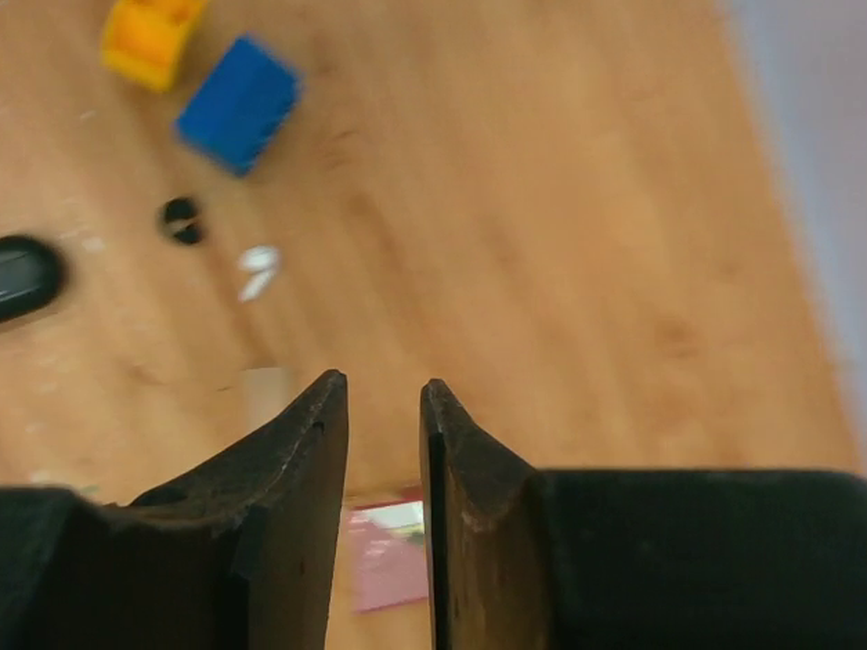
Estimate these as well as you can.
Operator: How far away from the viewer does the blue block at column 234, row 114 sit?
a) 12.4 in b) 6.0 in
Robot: a) 12.4 in
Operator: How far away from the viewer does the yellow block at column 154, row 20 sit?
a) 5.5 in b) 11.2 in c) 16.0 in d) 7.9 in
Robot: b) 11.2 in
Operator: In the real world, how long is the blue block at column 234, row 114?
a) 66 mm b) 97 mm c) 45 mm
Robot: a) 66 mm
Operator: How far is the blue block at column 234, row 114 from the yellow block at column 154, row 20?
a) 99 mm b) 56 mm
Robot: b) 56 mm
